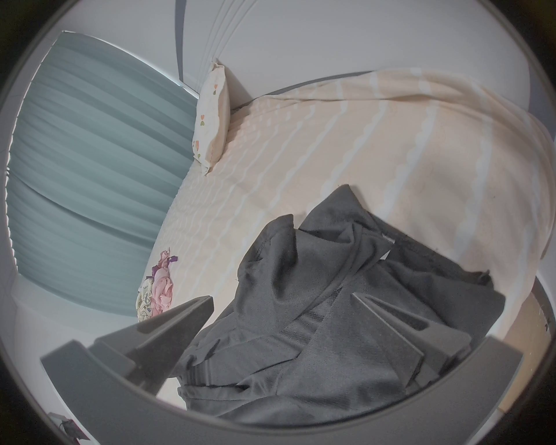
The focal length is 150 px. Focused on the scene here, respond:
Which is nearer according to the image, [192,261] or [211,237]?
[211,237]

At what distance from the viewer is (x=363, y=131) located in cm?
17.8

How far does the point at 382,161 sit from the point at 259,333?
9.68 inches

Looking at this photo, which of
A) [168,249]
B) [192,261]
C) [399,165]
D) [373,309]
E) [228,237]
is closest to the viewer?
[373,309]

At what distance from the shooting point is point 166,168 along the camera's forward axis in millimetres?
1205

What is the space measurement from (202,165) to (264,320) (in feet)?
2.061

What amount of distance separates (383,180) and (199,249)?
0.415m

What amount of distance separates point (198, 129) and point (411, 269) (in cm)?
71.9

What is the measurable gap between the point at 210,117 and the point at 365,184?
0.576 metres

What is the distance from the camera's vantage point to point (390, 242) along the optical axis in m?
0.114

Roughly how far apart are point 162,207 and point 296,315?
1.740 meters

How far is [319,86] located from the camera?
0.257m

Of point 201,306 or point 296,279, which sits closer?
point 201,306

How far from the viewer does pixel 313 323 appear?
12.2 centimetres

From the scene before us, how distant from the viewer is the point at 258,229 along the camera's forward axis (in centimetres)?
24.2

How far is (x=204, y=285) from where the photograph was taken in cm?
29.9

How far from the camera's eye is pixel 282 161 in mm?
274

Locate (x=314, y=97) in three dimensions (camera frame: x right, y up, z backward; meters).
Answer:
(0.081, 0.277, -0.266)

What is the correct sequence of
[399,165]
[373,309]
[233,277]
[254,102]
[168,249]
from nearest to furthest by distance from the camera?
[373,309] → [399,165] → [233,277] → [254,102] → [168,249]

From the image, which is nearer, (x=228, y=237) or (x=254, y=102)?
(x=228, y=237)

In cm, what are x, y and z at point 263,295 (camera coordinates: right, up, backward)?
(-1.6, -8.3, -16.1)

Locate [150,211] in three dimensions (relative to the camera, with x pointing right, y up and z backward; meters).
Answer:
(-1.329, 0.124, -1.276)

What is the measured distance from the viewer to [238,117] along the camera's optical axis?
58.5 centimetres
